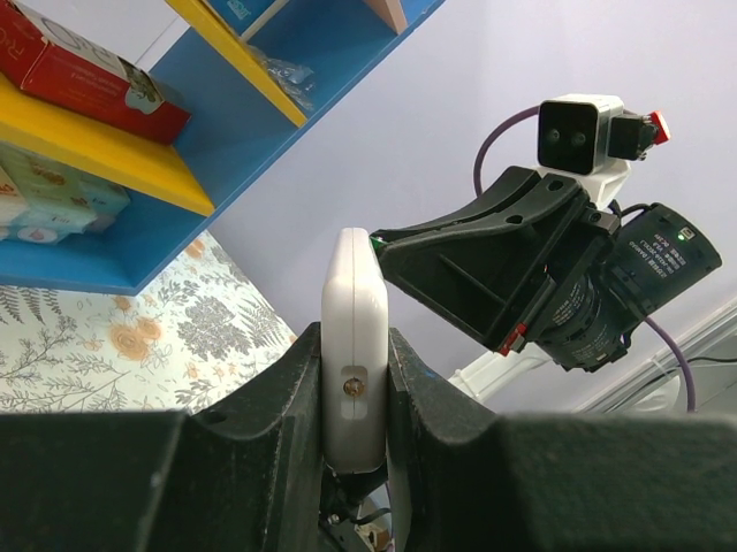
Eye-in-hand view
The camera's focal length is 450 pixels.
**Can you tell how far the spot at (363, 127) is from the camera (cm)? Number only.**
80.7

**camera to the spot at (480, 303) distance pls
I need it in cm. Number only.**
24.0

**Compute the depth of the spot at (498, 82) in camera coordinates. I need it in cm. Number only.**
76.8

